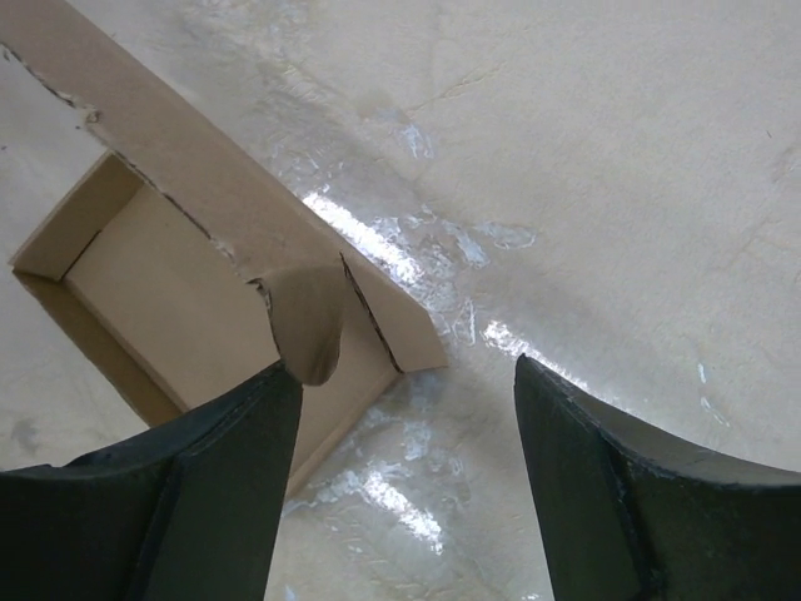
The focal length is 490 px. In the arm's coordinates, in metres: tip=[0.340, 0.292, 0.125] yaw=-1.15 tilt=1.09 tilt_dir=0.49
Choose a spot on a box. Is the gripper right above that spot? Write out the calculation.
Box: at (179, 263)
Spot straight below the gripper: (438, 386)
Error right in the image: about -0.152 m
Error up in the image: about 0.072 m
Image right, in the arm's axes = (cos(yaw), sin(yaw)) = (cos(-1.15), sin(-1.15)) = (0.408, -0.913)
Image up, in the arm's axes = (-sin(yaw), cos(yaw)) = (0.913, 0.408)
Move = error right * image right + error up * image up = -0.152 * (0.408, -0.913) + 0.072 * (0.913, 0.408) = (0.004, 0.168) m
New position = tip + move = (0.340, 0.292) + (0.004, 0.168) = (0.344, 0.460) m
Distance to move = sqrt(0.004^2 + 0.168^2) = 0.168 m
Lined up (within 0.02 m)? 0.168 >= 0.02, so no
